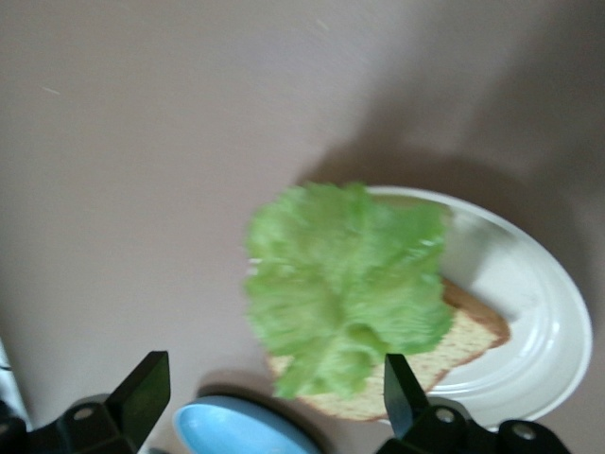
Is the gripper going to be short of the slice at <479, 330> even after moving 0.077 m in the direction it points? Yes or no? no
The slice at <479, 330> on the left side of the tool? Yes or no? no
